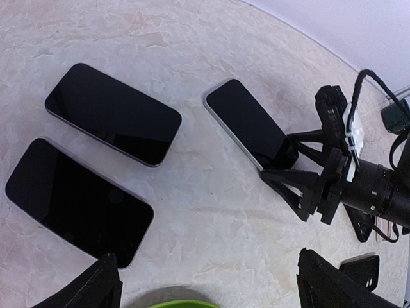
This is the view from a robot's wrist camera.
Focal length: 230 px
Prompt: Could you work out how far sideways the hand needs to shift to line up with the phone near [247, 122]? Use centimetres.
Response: right by 5.4 cm

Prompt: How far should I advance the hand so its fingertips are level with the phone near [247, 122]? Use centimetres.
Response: roughly 21.7 cm

